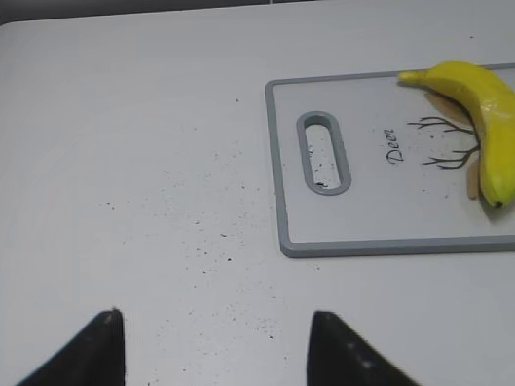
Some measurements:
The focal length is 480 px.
Getting the fingertips onto the plastic banana requires moving 23.9 cm to the right, 3.3 cm up and 36.0 cm forward.
